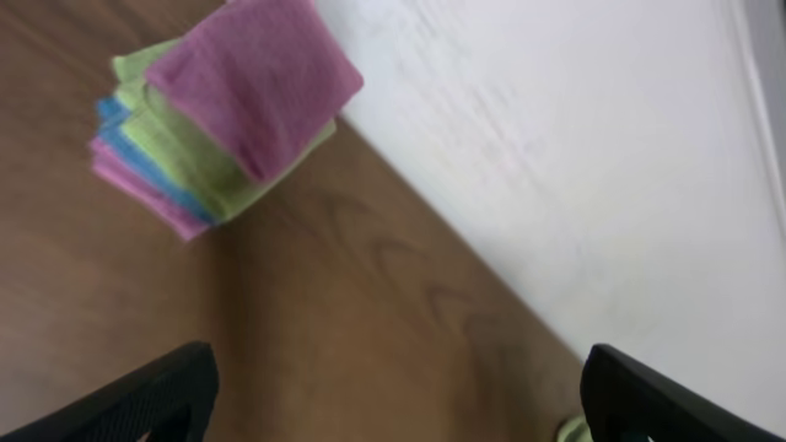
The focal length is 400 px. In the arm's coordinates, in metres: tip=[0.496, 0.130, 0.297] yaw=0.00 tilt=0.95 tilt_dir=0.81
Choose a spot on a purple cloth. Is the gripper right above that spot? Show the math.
Purple cloth: pixel (111, 167)
Where the gripper would land: (122, 308)
Offset right in the picture ≈ -0.021 m
Offset up in the picture ≈ 0.110 m
Picture right, in the arm's axes = (cos(yaw), sin(yaw)) = (cos(0.00), sin(0.00)) = (1.000, 0.000)
Picture up, in the arm's axes = (-sin(yaw), cos(yaw)) = (0.000, 1.000)
Move = offset right * picture right + offset up * picture up = -0.021 * (1.000, 0.000) + 0.110 * (0.000, 1.000) = (-0.021, 0.110) m
New position = tip + move = (0.496, 0.130) + (-0.021, 0.110) = (0.475, 0.240) m
Distance to move = sqrt((-0.021)^2 + 0.110^2) = 0.112 m
Lined up (within 0.02 m)? 0.112 >= 0.02, so no
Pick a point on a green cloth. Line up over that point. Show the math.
Green cloth: pixel (200, 167)
Where the gripper would land: (122, 308)
Offset right in the picture ≈ 0.022 m
Offset up in the picture ≈ 0.102 m
Picture right, in the arm's axes = (cos(yaw), sin(yaw)) = (cos(0.00), sin(0.00)) = (1.000, 0.000)
Picture up, in the arm's axes = (-sin(yaw), cos(yaw)) = (0.000, 1.000)
Move = offset right * picture right + offset up * picture up = 0.022 * (1.000, 0.000) + 0.102 * (0.000, 1.000) = (0.022, 0.102) m
New position = tip + move = (0.496, 0.130) + (0.022, 0.102) = (0.518, 0.232) m
Distance to move = sqrt(0.022^2 + 0.102^2) = 0.104 m
Lined up before moving (within 0.02 m)? 0.104 >= 0.02, so no
